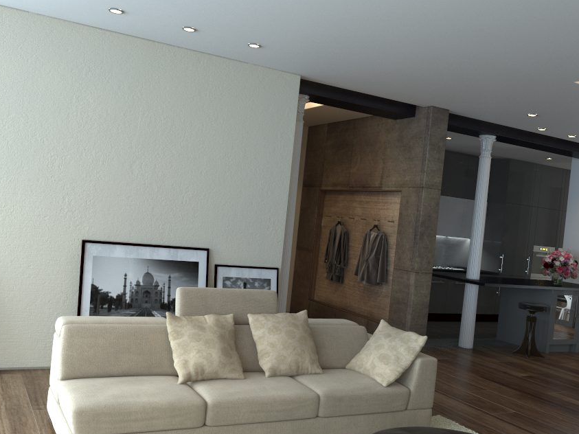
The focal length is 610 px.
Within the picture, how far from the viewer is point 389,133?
25.7 feet

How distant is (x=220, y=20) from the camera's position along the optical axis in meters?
4.79

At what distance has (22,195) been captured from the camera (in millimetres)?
5143

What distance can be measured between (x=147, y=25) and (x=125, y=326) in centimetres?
258

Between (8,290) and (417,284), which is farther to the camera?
(417,284)

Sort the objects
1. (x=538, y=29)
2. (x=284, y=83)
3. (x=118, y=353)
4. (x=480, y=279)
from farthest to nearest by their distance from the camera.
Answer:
1. (x=480, y=279)
2. (x=284, y=83)
3. (x=538, y=29)
4. (x=118, y=353)

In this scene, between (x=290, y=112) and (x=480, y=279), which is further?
(x=480, y=279)

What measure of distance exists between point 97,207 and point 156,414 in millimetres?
2482

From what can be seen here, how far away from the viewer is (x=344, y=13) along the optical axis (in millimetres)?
4339

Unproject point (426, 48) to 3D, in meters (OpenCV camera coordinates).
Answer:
(1.12, -1.37, 4.96)

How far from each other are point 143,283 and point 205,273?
612mm

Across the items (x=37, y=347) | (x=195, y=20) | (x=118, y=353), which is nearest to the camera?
(x=118, y=353)

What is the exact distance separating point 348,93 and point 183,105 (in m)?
2.09

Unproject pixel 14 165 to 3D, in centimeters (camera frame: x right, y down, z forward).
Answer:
(-229, -43, 510)

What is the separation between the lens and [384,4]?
408 centimetres

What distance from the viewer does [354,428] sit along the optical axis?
4154 millimetres

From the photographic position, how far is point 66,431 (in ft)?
11.2

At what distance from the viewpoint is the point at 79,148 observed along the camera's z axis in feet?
17.5

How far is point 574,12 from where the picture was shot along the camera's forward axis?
3.87m

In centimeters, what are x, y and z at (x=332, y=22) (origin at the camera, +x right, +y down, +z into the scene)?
(32, -145, 456)

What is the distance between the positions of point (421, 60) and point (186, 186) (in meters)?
2.44

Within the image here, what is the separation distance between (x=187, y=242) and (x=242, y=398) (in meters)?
2.35

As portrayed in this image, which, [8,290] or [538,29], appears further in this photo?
[8,290]
